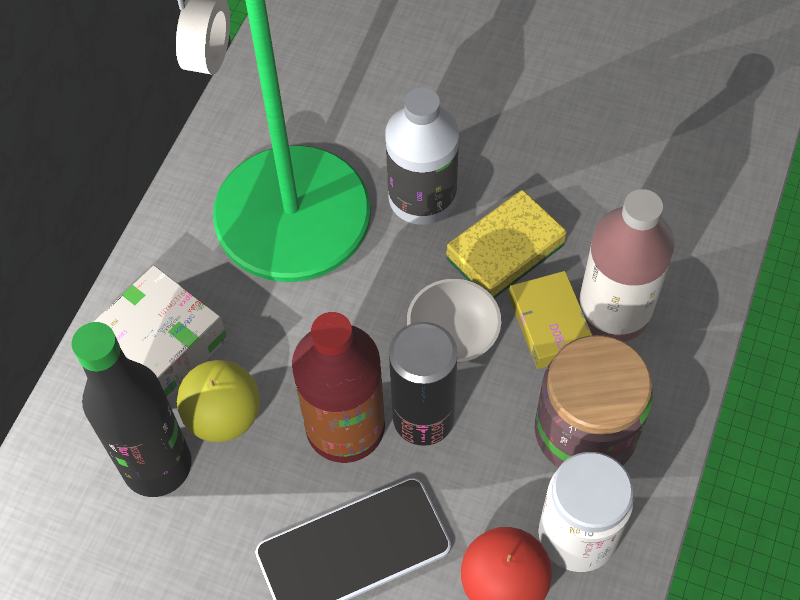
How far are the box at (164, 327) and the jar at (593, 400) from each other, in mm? 372 mm.
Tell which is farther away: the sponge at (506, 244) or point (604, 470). The sponge at (506, 244).
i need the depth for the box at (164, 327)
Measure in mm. 1083 mm.
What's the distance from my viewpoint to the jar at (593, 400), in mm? 979 mm.
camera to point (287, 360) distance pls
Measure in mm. 1115 mm.
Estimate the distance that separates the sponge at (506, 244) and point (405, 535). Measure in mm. 282 mm.
